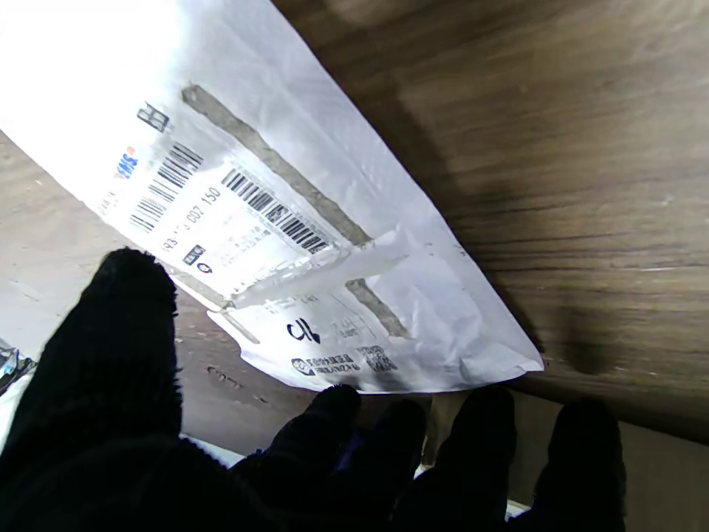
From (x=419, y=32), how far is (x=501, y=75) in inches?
0.78

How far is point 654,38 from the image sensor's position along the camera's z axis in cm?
7.4

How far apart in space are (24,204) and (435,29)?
250 mm

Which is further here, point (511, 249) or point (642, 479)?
point (642, 479)

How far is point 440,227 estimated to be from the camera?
121 millimetres

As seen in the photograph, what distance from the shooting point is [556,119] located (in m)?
0.09

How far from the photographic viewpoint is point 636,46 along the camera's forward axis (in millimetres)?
75

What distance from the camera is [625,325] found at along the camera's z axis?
12.7cm

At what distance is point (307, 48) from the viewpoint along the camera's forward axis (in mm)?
99

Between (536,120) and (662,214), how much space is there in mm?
39

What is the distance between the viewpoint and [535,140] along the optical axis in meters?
0.10

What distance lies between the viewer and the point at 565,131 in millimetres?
91

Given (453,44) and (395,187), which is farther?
(395,187)

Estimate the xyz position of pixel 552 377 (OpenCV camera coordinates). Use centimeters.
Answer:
(7.9, 4.4, 16.0)

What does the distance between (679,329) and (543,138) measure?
0.08 m

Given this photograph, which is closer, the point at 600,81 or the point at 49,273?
the point at 600,81

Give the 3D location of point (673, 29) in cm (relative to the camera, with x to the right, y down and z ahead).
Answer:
(5.6, -4.2, 7.2)
